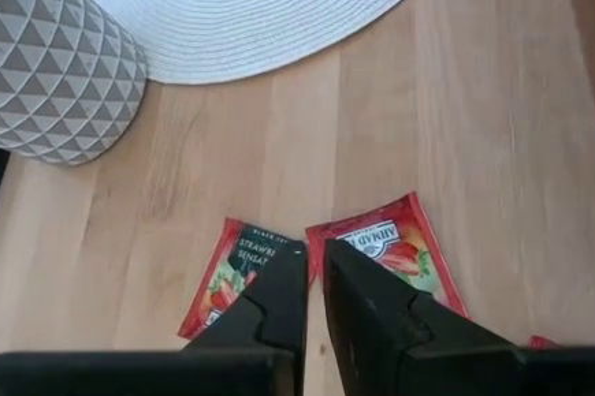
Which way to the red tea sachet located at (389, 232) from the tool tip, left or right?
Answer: right
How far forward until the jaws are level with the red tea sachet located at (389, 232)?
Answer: 11.2 cm
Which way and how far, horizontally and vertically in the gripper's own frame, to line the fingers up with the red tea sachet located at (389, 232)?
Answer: right 5.2 cm, down 5.3 cm
